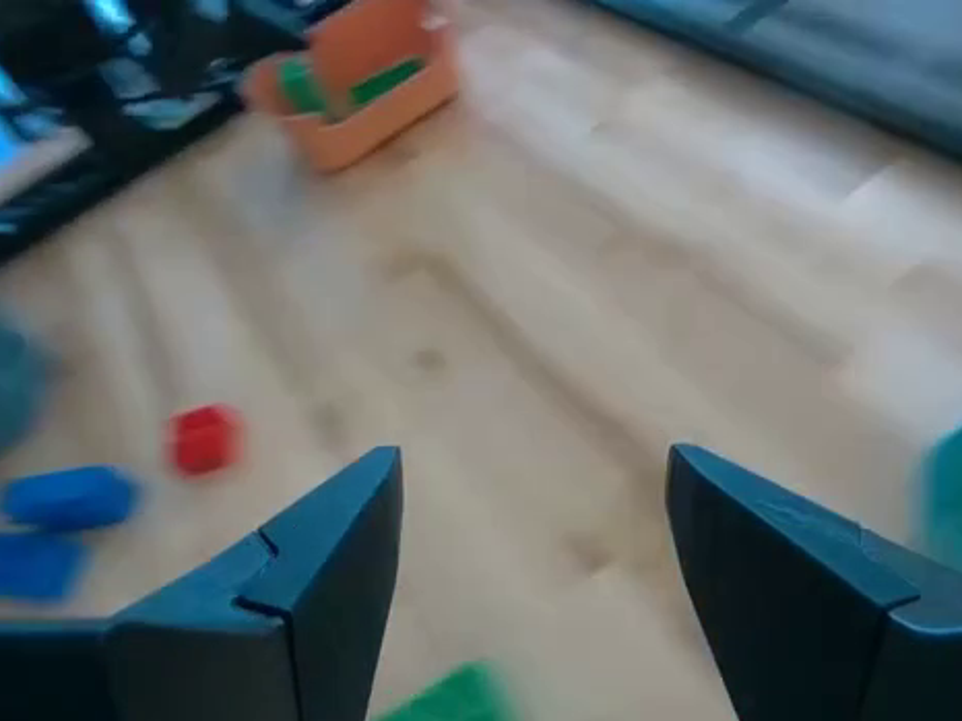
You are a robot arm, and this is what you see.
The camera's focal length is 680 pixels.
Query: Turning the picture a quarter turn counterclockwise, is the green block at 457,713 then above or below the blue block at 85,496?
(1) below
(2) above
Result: (2)
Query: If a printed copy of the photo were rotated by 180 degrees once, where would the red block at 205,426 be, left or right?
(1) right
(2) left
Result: (1)
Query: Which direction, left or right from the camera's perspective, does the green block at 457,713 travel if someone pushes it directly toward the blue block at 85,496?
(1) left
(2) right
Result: (1)
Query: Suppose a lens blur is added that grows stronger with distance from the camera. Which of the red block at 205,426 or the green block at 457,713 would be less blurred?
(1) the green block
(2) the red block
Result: (1)
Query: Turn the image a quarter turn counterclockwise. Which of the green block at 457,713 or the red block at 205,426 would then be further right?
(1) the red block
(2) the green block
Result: (2)
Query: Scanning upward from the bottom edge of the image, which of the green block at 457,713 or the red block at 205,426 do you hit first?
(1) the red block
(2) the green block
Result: (2)
